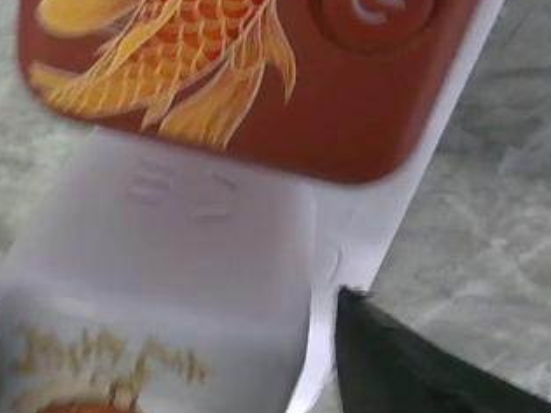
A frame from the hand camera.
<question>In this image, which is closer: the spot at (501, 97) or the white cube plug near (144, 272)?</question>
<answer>That's the white cube plug near (144, 272).</answer>
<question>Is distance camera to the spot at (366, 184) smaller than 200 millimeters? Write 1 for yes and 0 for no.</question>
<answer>1</answer>
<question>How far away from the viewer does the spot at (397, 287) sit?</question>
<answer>Somewhere near 222 millimeters.</answer>
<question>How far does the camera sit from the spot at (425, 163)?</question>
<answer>Somewhere near 195 millimeters.</answer>
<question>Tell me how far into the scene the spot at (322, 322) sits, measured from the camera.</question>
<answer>Roughly 230 millimeters from the viewpoint.</answer>
